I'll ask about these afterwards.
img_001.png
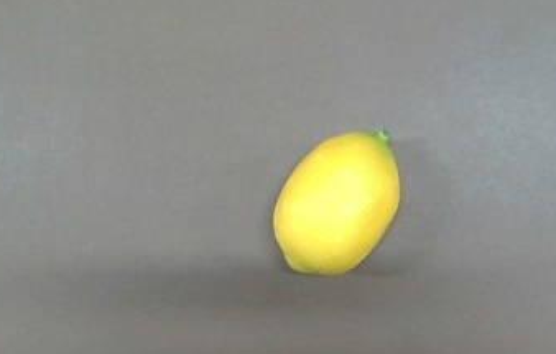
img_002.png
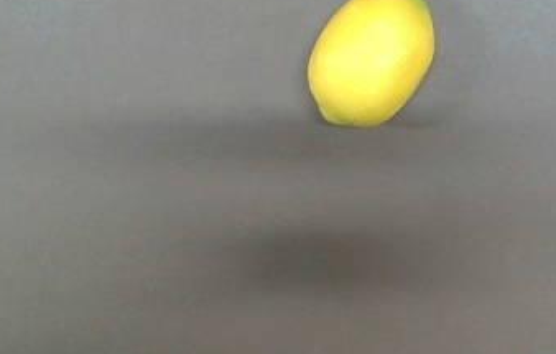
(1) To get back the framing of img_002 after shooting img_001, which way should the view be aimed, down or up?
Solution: down
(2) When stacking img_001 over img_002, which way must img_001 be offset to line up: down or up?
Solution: up
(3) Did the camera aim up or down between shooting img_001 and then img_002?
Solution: down
